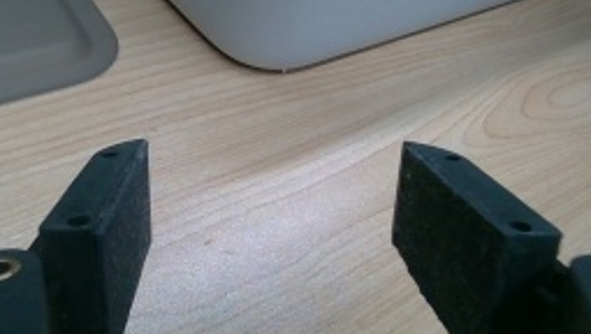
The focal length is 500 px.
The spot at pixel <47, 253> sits 6.7 centimetres from the camera.
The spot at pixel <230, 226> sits 15.5 centimetres from the camera.
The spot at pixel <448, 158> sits 9.5 centimetres from the camera.
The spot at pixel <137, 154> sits 9.2 centimetres from the camera.
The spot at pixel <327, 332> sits 14.1 centimetres from the camera.
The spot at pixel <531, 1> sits 33.3 centimetres from the camera.
